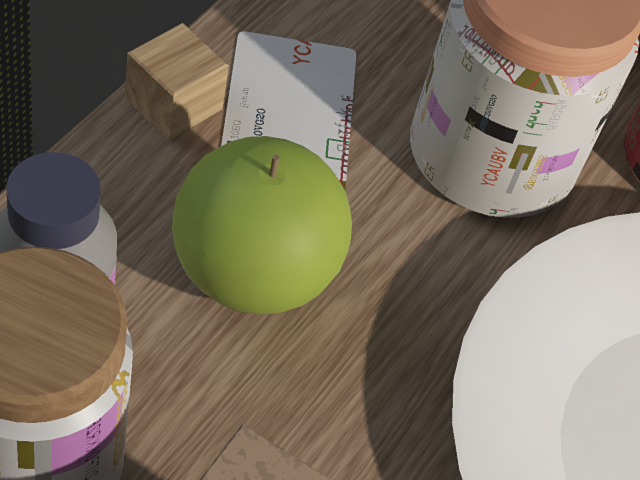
Question: Could you estimate how far the card at (x=293, y=95) is from the camera? Round it. Tell me briefly.
Answer: About 61cm.

Question: Could you estimate how far the surface at (x=230, y=193) is from the camera? Round it. Tell me briefly.
Answer: About 50cm.

Question: Could you estimate how far the surface at (x=81, y=38) is from the camera? Round it. Tell me briefly.
Answer: About 168cm.

Question: Could you estimate how far the cube at (x=175, y=81) is from the camera? Round it. Tell me briefly.
Answer: About 57cm.

